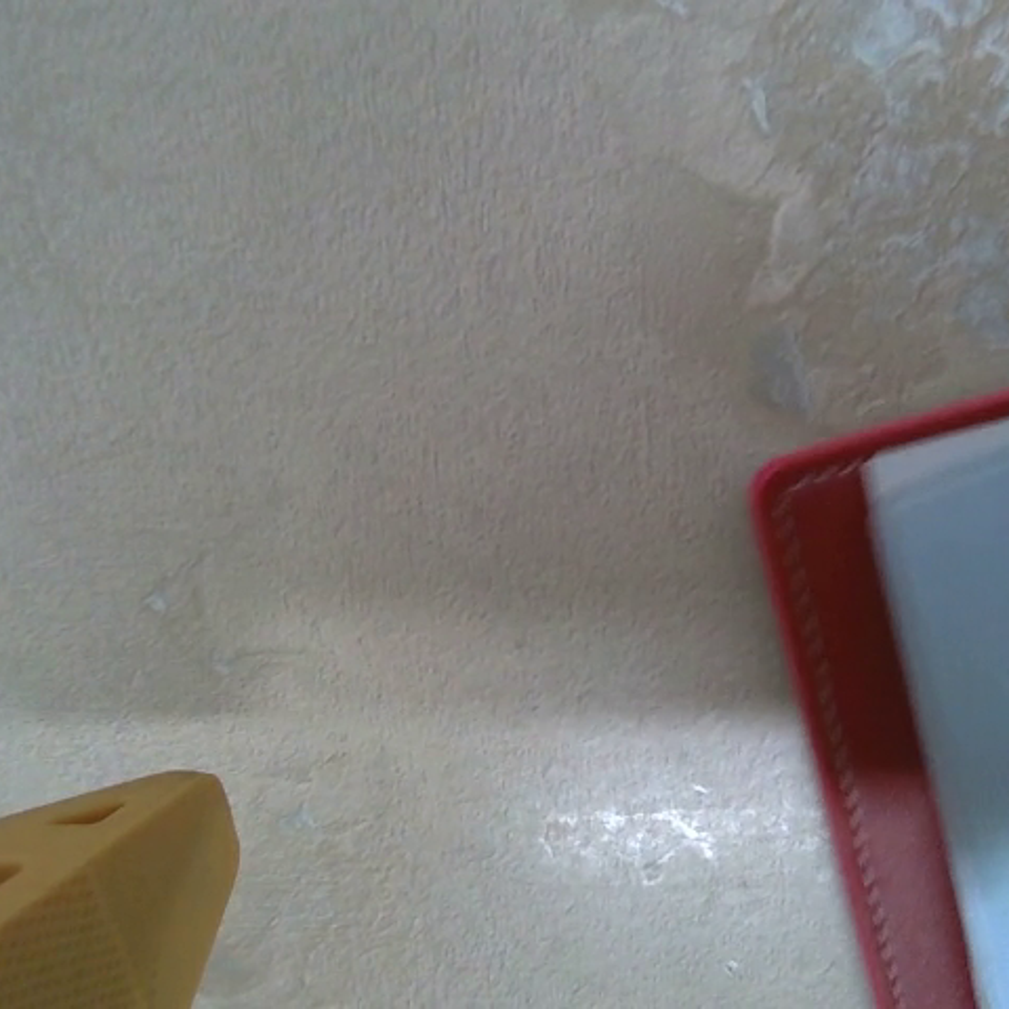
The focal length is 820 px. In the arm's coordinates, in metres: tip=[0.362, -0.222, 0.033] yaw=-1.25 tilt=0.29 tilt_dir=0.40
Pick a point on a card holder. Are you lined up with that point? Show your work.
Card holder: at (839, 696)
Where the gripper would land: (629, 739)
Gap right in the image ≈ 0.028 m
Gap up in the image ≈ 0.007 m
Image right, in the arm's axes = (cos(yaw), sin(yaw)) = (cos(-1.25), sin(-1.25)) = (0.315, -0.949)
Image up, in the arm's axes = (-sin(yaw), cos(yaw)) = (0.949, 0.315)
Move = gap right * image right + gap up * image up = 0.028 * (0.315, -0.949) + 0.007 * (0.949, 0.315) = (0.015, -0.024) m
New position = tip + move = (0.362, -0.222) + (0.015, -0.024) = (0.377, -0.246) m
Length of the move = sqrt(0.015^2 + (-0.024)^2) = 0.028 m
Lined up (within 0.02 m)? 0.028 >= 0.02, so no
